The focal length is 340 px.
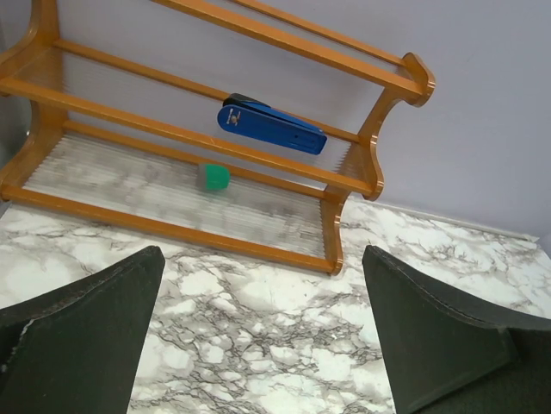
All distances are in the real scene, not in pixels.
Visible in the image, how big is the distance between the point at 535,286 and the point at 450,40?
0.563 m

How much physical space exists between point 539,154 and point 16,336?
0.864 metres

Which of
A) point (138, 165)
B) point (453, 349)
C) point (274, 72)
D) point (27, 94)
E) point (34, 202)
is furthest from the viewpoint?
point (138, 165)

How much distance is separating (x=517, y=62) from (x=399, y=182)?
0.281 metres

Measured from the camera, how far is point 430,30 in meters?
0.491

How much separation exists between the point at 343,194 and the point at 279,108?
17.9 cm

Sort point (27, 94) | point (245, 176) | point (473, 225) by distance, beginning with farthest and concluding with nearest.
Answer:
point (473, 225)
point (245, 176)
point (27, 94)

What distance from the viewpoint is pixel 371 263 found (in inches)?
5.52

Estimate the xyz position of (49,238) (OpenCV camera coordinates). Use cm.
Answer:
(-29.7, 3.5, 43.4)

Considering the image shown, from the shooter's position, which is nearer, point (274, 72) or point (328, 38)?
point (328, 38)

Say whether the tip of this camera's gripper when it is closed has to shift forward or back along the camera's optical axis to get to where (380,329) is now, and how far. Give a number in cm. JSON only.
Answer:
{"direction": "back", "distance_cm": 2.2}

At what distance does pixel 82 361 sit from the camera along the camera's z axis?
88 millimetres

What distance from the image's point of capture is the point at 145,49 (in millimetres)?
488

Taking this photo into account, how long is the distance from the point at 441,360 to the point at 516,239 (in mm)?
943

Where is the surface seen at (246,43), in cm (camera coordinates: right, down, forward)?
(-4.6, -24.1, 48.3)

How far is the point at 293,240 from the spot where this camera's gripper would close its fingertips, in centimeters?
43.0

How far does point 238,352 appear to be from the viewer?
1.370 ft

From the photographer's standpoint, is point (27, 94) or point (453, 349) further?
point (27, 94)

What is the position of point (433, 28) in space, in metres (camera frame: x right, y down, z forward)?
(0.227, -0.268, 0.489)

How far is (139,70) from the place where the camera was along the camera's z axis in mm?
488

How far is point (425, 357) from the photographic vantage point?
0.291 ft

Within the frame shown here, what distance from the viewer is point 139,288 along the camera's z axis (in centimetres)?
12.4

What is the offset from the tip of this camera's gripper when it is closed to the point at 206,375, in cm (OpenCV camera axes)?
(-7.6, 17.0, 23.7)

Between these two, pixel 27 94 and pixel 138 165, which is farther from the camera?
pixel 138 165

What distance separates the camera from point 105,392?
100mm

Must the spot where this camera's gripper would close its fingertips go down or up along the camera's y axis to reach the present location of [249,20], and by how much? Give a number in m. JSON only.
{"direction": "up", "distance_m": 0.229}

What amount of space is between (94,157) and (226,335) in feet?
1.199
